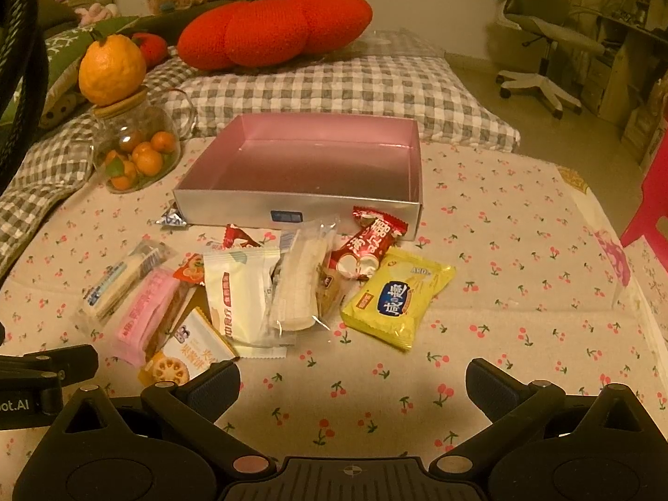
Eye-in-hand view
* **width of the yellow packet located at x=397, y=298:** 50 millimetres
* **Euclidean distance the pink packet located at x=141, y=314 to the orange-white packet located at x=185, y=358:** 62 millimetres
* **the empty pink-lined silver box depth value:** 314 millimetres
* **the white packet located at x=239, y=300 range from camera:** 252 millimetres
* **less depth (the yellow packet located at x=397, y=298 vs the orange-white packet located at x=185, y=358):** the orange-white packet
